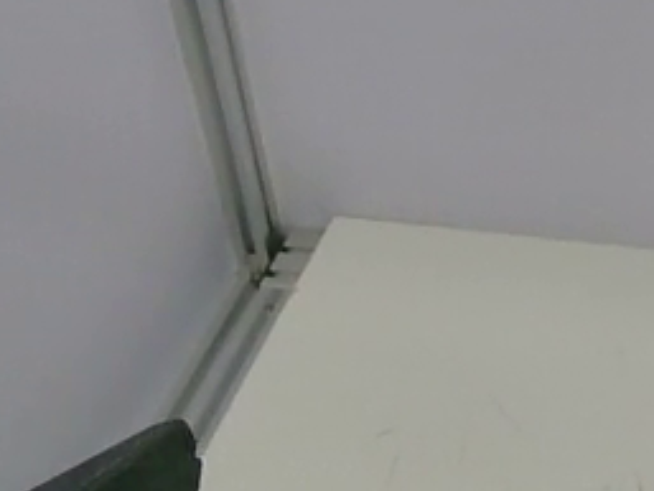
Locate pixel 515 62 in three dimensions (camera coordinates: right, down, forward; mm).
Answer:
(125, -121, 659)

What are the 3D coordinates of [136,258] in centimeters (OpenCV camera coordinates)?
(-11.9, 0.9, 67.3)

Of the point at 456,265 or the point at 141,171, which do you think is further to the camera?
the point at 456,265

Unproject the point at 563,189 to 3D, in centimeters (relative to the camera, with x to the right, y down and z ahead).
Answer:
(17.0, -4.1, 70.6)

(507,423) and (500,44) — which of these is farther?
(500,44)

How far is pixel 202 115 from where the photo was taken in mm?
731

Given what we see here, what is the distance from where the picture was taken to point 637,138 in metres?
0.661

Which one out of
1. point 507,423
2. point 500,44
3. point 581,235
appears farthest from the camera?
point 581,235

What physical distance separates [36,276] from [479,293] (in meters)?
0.289

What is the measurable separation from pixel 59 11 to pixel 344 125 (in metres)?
0.226

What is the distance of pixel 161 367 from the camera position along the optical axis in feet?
2.341

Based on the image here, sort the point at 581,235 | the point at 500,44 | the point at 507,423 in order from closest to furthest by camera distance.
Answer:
1. the point at 507,423
2. the point at 500,44
3. the point at 581,235

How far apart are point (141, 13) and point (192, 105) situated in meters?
0.087

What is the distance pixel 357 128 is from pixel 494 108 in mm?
105

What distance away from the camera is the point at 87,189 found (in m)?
0.615

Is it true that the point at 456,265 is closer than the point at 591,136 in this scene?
No

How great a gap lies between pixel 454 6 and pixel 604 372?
0.834 ft

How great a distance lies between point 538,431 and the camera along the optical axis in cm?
59.0

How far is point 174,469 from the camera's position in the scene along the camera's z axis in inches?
5.73

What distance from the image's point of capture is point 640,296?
670 mm

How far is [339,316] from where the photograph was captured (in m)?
0.701

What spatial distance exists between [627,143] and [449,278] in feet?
0.517

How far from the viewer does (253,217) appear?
2.604 ft
